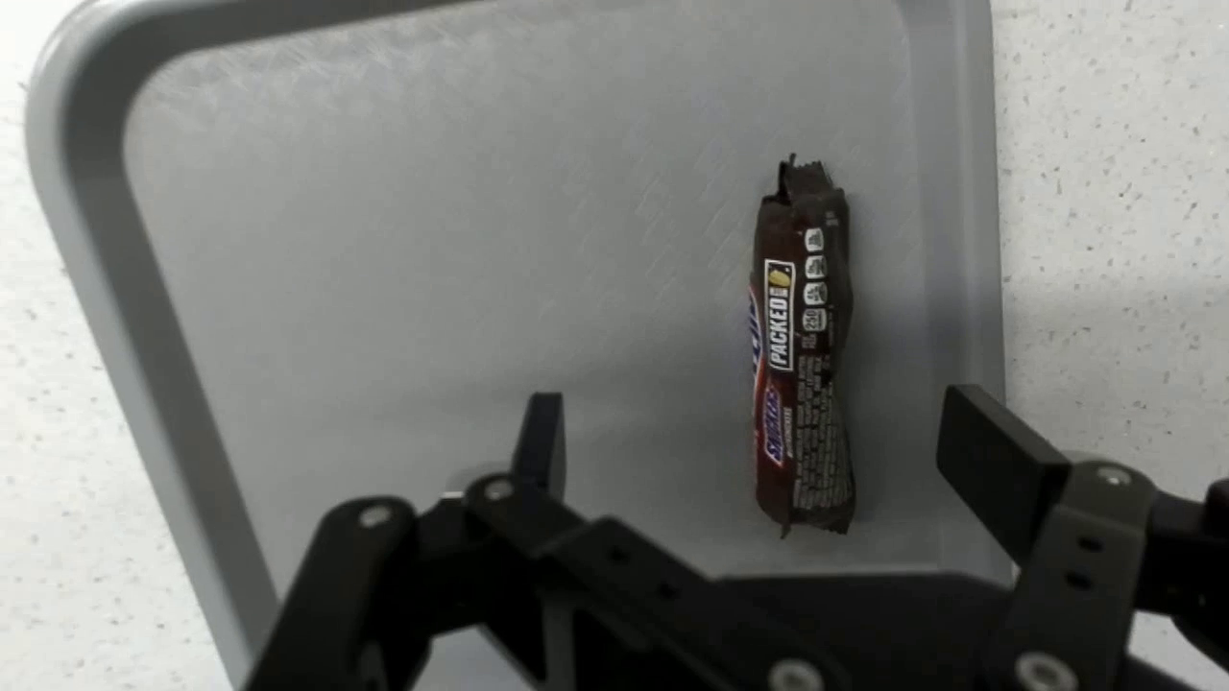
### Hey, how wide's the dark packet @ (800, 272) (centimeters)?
3.0 cm

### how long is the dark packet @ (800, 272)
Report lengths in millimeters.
125 mm

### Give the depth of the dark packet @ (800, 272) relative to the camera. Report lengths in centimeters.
22.1 cm

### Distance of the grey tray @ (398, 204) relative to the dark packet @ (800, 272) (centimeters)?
13.7 cm

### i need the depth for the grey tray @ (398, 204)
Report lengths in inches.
9.5 in

